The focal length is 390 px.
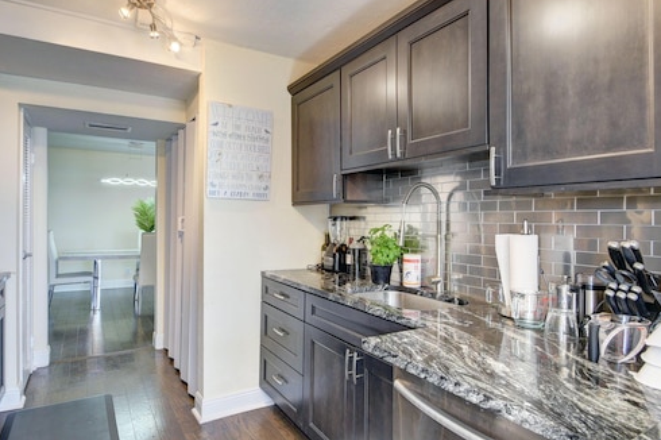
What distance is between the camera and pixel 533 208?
1.75 m

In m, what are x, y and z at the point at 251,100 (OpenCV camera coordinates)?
(-0.56, -0.84, 2.69)

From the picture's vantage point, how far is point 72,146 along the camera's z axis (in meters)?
6.07

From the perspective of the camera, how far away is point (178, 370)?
322 cm

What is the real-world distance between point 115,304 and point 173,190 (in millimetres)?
3182

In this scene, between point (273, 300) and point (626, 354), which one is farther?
point (273, 300)

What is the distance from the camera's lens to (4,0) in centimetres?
200

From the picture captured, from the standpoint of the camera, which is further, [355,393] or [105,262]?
[105,262]

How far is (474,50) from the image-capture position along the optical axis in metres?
1.55

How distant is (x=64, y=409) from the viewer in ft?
5.20

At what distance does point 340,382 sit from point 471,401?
3.52ft

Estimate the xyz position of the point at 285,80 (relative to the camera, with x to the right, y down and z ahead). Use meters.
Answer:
(-0.34, -1.03, 2.84)

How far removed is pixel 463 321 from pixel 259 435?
5.07ft

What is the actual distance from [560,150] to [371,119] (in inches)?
41.2

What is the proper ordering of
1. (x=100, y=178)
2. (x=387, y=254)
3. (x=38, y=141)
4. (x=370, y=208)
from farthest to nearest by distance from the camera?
1. (x=100, y=178)
2. (x=38, y=141)
3. (x=370, y=208)
4. (x=387, y=254)

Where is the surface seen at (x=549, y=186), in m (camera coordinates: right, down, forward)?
(0.73, -0.11, 1.34)

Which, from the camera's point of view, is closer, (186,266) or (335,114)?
(335,114)

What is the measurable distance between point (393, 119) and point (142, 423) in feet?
7.77

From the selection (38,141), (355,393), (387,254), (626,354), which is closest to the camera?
(626,354)

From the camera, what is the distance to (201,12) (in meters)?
2.19

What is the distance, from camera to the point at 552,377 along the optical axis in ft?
3.30

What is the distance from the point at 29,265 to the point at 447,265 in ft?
10.5

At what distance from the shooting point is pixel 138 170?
682 cm
